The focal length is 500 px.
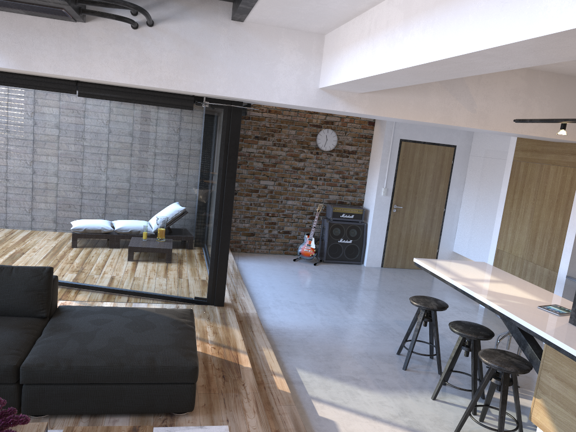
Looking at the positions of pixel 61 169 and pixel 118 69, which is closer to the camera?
pixel 118 69

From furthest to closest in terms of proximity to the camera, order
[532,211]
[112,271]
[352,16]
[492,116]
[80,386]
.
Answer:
[532,211], [112,271], [492,116], [352,16], [80,386]

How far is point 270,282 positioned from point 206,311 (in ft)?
6.39

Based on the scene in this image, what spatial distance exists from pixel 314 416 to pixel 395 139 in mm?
5305

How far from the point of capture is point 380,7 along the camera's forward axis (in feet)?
10.2

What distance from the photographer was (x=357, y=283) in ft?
23.7

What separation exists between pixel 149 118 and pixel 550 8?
390 centimetres

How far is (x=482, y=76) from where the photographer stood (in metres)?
4.67

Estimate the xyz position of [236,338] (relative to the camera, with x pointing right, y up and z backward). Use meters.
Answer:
(-0.45, -1.01, -4.35)

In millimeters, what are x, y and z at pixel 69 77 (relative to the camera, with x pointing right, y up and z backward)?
(-1805, 1204, -4120)

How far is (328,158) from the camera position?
823cm

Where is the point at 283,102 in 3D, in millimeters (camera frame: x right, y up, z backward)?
(-37, 1049, -4323)

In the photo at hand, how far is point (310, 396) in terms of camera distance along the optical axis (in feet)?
12.8

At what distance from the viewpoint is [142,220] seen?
503 cm

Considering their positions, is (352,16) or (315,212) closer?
(352,16)

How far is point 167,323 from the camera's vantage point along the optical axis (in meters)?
3.55

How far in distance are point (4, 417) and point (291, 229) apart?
649 cm

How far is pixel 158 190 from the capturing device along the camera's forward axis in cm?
497

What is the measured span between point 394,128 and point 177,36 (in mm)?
4611

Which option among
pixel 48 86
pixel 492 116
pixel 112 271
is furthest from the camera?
pixel 112 271

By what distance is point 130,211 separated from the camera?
16.5 ft

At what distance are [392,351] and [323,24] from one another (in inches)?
123

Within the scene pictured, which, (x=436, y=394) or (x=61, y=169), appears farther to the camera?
(x=61, y=169)
